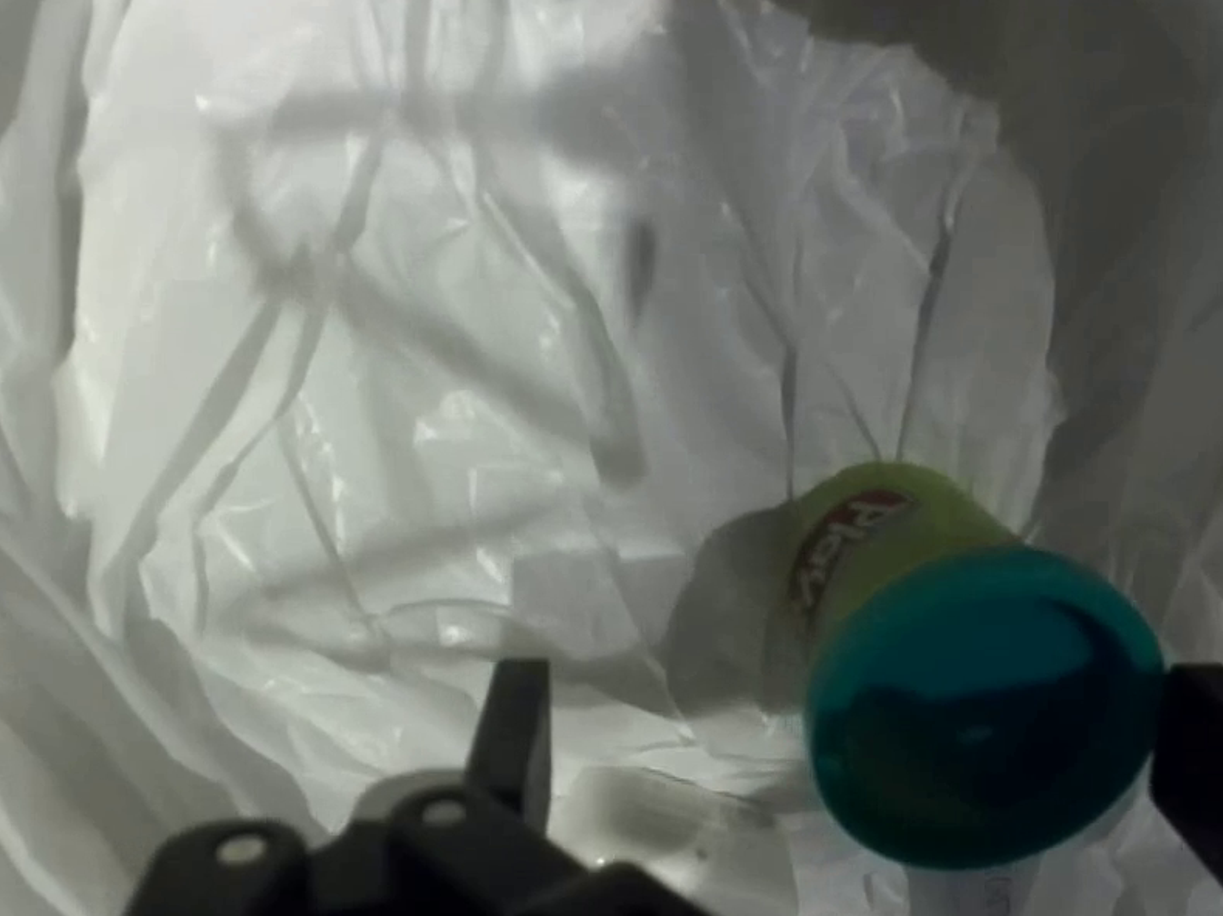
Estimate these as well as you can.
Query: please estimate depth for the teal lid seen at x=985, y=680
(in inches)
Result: Looks like 6.1 inches.
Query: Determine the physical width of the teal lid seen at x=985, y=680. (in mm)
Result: Close to 49 millimetres.
